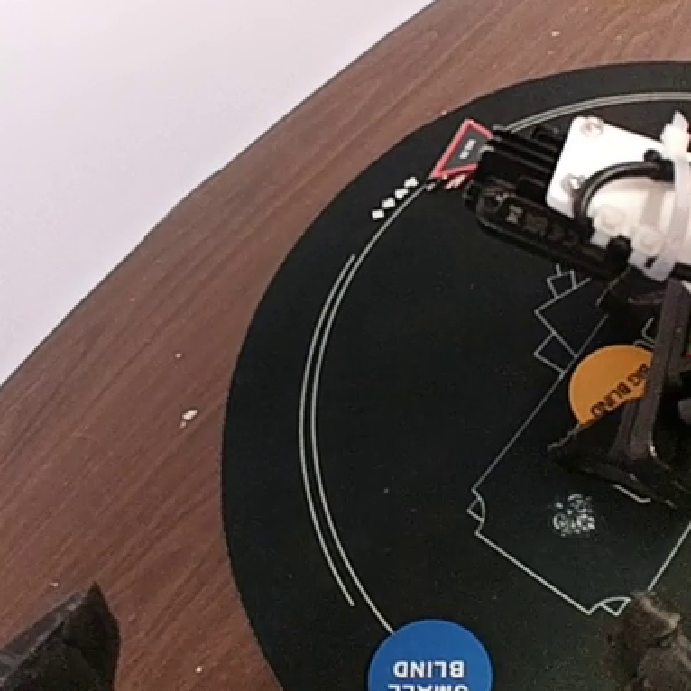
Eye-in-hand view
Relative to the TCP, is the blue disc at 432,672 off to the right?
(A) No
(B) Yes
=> (B) Yes
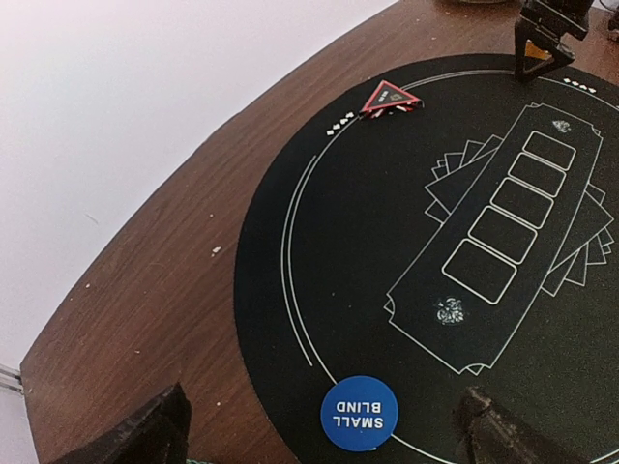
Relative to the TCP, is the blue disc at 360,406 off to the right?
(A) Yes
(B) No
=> (A) Yes
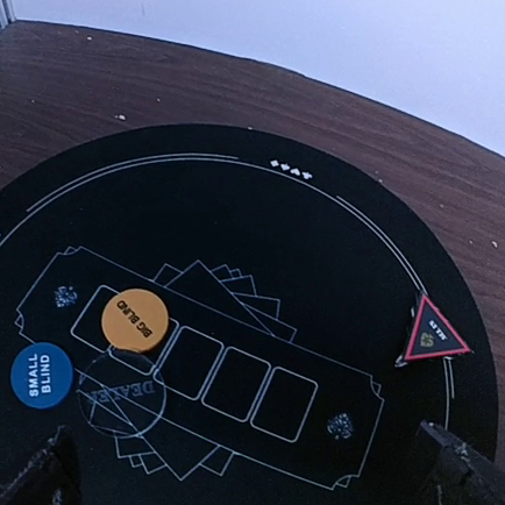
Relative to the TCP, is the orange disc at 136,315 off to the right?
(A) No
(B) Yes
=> (A) No
